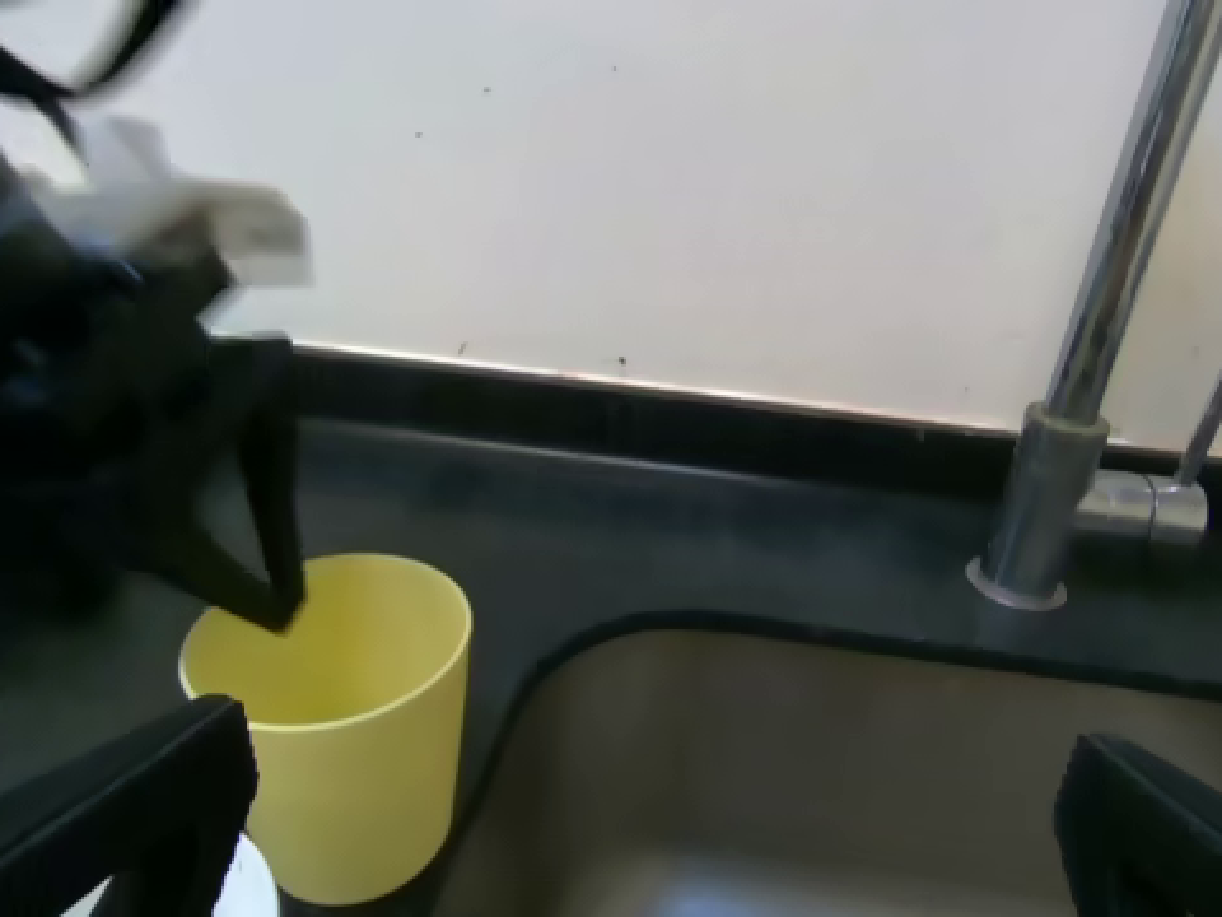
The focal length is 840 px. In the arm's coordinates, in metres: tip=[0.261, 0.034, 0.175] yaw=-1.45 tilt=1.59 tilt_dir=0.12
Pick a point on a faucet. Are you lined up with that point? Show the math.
Faucet: at (1070, 497)
Spot straight below the gripper: below the image
Error right in the image: about 0.191 m
Error up in the image: about 0.262 m
Image right, in the arm's axes = (cos(yaw), sin(yaw)) = (cos(-1.45), sin(-1.45)) = (0.121, -0.993)
Image up, in the arm's axes = (-sin(yaw), cos(yaw)) = (0.993, 0.121)
Move = error right * image right + error up * image up = 0.191 * (0.121, -0.993) + 0.262 * (0.993, 0.121) = (0.283, -0.158) m
New position = tip + move = (0.261, 0.034) + (0.283, -0.158) = (0.544, -0.124) m
Distance to move = sqrt(0.283^2 + (-0.158)^2) = 0.324 m
Lined up (within 0.02 m)? 0.324 >= 0.02, so no
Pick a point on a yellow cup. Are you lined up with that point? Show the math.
Yellow cup: at (350, 683)
Spot straight below the gripper: below the image
Error right in the image: about -0.101 m
Error up in the image: about 0.139 m
Image right, in the arm's axes = (cos(yaw), sin(yaw)) = (cos(-1.45), sin(-1.45)) = (0.121, -0.993)
Image up, in the arm's axes = (-sin(yaw), cos(yaw)) = (0.993, 0.121)
Move = error right * image right + error up * image up = -0.101 * (0.121, -0.993) + 0.139 * (0.993, 0.121) = (0.126, 0.117) m
New position = tip + move = (0.261, 0.034) + (0.126, 0.117) = (0.387, 0.151) m
Distance to move = sqrt(0.126^2 + 0.117^2) = 0.172 m
Lined up (within 0.02 m)? 0.172 >= 0.02, so no
